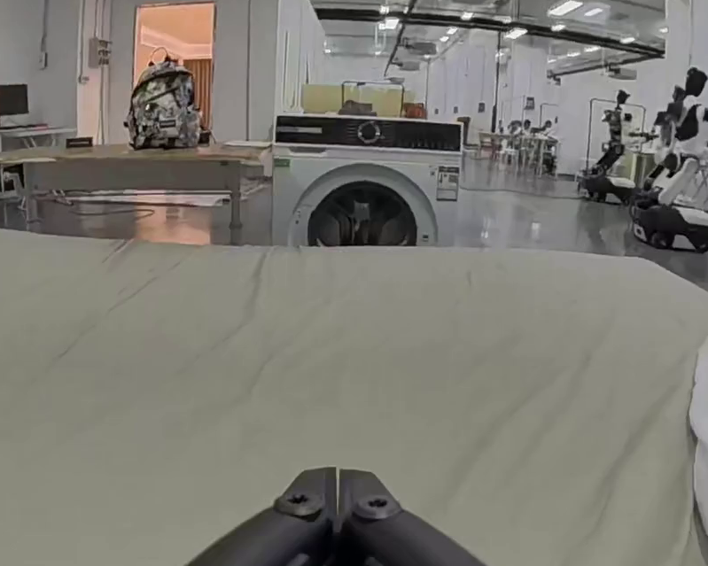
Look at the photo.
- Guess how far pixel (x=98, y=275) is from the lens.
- 31 in
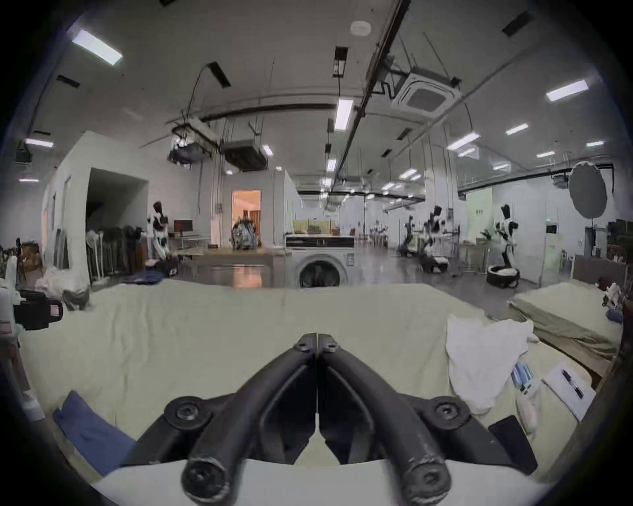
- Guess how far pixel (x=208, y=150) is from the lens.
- 194 in
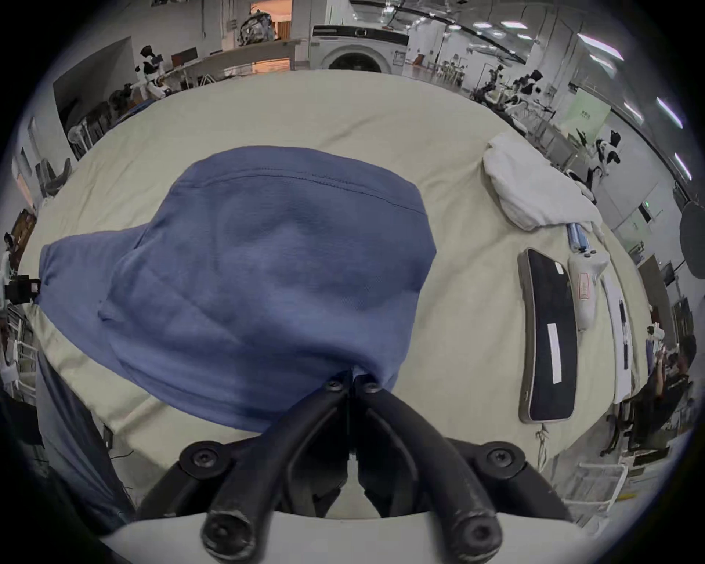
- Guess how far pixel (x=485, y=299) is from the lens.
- 6 in
